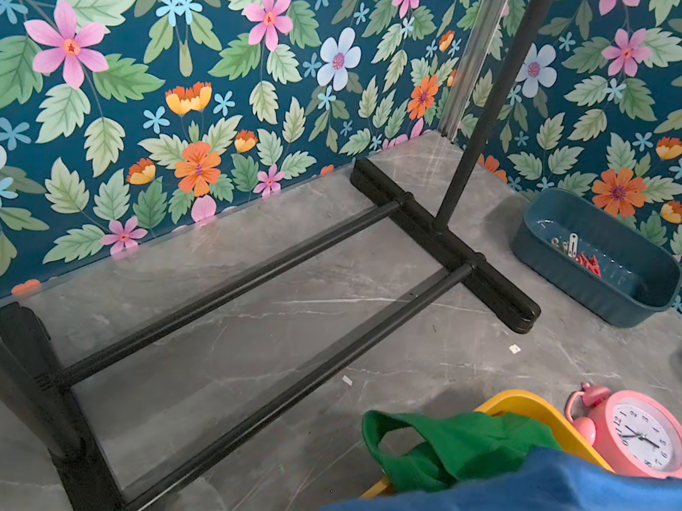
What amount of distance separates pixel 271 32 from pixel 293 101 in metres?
0.11

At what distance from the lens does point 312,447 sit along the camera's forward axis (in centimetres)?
45.5

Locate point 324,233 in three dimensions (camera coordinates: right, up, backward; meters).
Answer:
(-0.028, 0.032, -0.687)

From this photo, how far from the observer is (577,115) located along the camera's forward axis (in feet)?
2.65

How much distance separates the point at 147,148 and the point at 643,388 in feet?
2.46

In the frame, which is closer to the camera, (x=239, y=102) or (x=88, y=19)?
(x=88, y=19)

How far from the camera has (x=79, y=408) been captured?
0.44 m

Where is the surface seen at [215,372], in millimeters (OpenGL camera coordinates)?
(-149, -131, -495)

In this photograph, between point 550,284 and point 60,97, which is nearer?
point 60,97

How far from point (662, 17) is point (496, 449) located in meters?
0.68

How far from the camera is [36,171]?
47.9cm

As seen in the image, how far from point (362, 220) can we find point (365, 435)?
0.34 meters

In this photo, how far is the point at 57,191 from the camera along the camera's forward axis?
505 millimetres

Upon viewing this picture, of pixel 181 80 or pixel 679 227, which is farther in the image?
pixel 679 227

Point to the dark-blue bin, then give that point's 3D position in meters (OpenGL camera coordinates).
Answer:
(598,299), at (0.404, -0.067, -0.653)

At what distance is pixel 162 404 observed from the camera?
460 millimetres

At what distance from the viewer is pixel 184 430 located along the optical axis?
44.4 centimetres

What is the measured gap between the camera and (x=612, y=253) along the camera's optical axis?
75.6 centimetres
